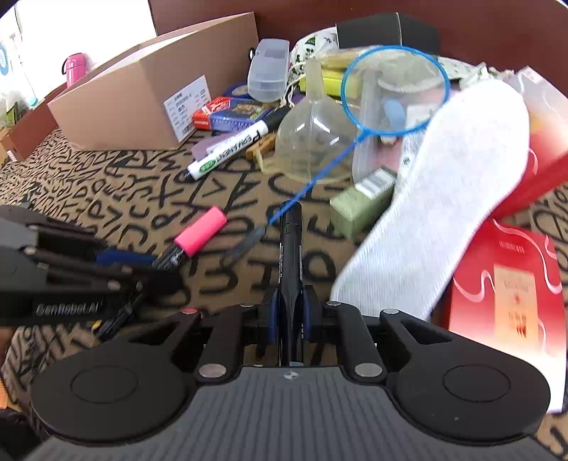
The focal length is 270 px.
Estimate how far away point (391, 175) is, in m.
0.189
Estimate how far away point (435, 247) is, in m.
0.140
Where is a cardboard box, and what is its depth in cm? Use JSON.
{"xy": [137, 101], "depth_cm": 23.3}
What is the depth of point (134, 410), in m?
0.037
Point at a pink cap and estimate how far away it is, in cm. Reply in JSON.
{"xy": [198, 234], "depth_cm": 18.8}
